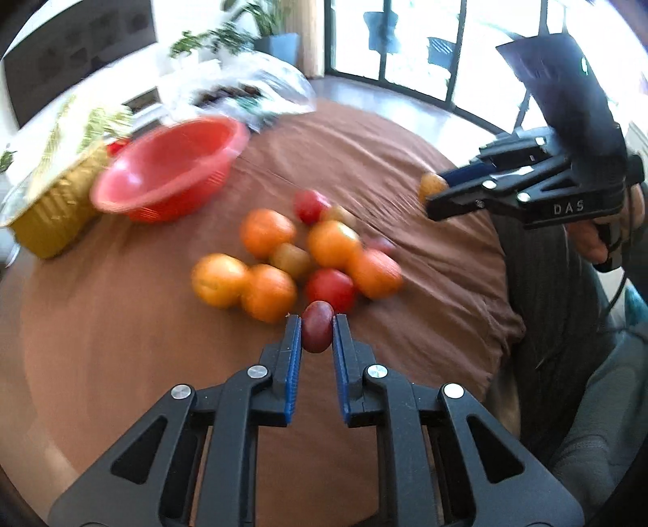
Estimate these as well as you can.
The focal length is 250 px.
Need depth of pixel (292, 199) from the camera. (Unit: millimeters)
about 254 millimeters

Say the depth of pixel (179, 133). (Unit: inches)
about 11.3 inches

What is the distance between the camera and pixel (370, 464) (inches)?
about 4.5 inches

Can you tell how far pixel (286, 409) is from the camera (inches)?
about 2.5 inches

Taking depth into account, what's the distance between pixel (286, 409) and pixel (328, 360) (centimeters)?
about 9.7 centimeters

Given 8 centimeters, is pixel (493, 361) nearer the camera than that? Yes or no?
no

